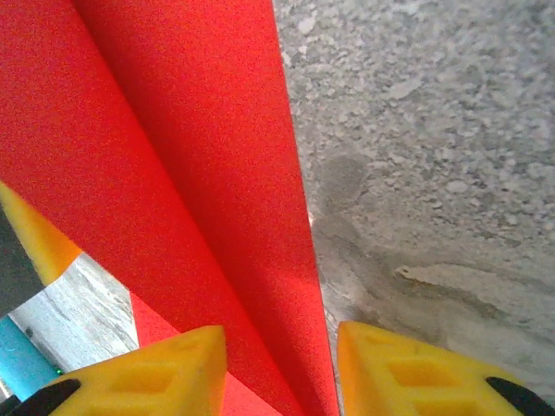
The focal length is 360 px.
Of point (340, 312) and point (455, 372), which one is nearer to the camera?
point (455, 372)

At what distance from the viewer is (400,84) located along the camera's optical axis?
65 mm

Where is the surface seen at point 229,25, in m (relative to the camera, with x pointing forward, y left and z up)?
(0.079, 0.011, 0.040)

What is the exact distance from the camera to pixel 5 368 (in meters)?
0.324

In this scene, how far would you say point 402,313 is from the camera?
8.6 centimetres

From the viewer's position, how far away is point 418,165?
0.069m

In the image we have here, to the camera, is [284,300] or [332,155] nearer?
[332,155]

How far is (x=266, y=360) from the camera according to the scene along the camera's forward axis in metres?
0.120

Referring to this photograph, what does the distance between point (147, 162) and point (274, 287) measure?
0.053 m

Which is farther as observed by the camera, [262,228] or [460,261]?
[262,228]

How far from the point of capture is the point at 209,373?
76mm

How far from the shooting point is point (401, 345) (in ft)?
0.250

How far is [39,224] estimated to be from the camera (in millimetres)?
101

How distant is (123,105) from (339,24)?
0.068 meters

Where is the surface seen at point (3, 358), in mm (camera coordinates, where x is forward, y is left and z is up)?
(324, 246, -135)

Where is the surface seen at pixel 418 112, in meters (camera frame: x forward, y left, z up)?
(0.065, -0.026, 0.017)

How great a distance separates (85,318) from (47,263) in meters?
0.145

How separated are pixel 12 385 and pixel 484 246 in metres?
0.410

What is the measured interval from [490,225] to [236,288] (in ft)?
0.248

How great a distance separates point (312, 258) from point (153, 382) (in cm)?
4.6

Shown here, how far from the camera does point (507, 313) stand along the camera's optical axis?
0.071m
